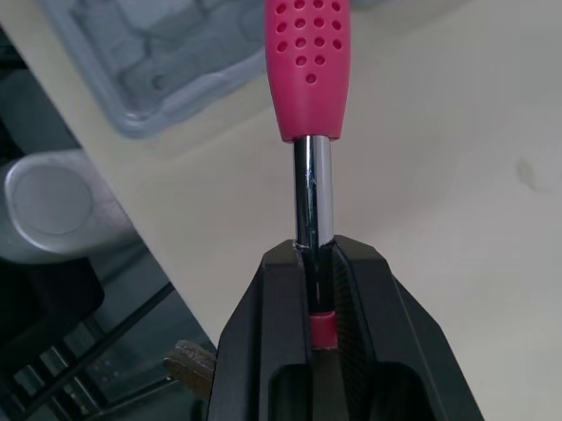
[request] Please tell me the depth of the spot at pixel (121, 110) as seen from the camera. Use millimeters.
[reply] 188mm
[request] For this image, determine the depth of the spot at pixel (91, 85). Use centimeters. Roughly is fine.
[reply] 19cm
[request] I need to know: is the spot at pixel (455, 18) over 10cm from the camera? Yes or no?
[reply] Yes
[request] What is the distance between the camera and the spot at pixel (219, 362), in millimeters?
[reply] 61mm
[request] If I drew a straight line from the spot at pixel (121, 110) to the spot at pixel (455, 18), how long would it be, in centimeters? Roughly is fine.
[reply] 17cm
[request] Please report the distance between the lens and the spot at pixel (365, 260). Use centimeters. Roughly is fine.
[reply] 8cm
